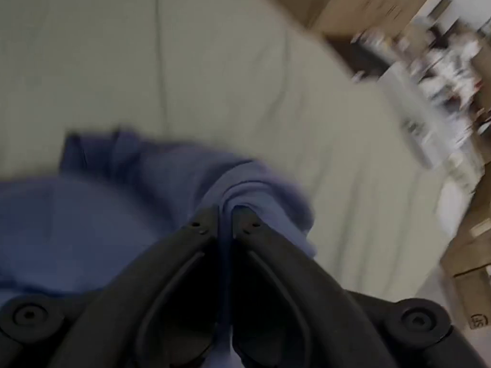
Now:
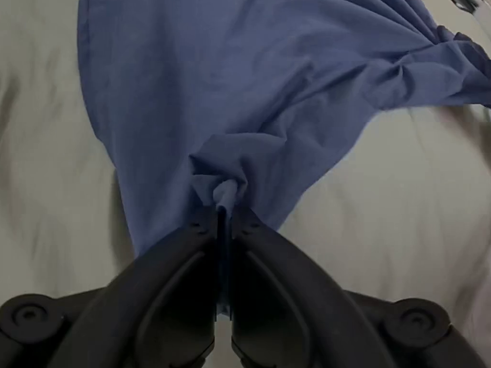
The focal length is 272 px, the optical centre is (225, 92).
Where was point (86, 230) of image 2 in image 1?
out of view
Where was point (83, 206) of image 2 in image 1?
out of view
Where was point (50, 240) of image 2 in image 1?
out of view
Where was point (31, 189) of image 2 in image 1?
out of view
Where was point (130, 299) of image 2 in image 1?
on the gripper
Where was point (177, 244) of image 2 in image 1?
on the gripper
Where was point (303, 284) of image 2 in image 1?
on the gripper
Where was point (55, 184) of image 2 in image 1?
out of view
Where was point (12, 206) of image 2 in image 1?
out of view
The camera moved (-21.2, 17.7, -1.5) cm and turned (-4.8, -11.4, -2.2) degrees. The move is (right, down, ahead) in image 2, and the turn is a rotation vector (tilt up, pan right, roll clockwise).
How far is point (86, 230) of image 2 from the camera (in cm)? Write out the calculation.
Match in image 1: out of view, so can't triangulate
Depth ≈ 13.3 cm
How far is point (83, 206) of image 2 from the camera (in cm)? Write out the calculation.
Match in image 1: out of view, so can't triangulate
Depth ≈ 14.1 cm
